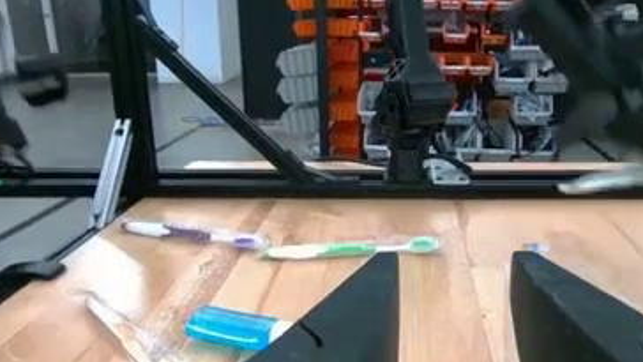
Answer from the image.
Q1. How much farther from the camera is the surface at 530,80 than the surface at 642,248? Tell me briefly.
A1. Depth difference is 1.52 metres.

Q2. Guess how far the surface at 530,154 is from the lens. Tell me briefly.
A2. I'd estimate 2.18 metres.

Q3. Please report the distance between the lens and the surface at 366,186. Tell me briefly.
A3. Approximately 0.74 metres.

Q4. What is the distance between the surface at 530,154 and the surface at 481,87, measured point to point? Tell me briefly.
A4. About 0.33 metres, straight-line.

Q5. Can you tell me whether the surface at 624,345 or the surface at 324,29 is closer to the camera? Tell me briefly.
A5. Pretty sure it's the surface at 624,345.

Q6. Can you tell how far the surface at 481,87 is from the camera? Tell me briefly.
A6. Estimated at 2.18 metres.

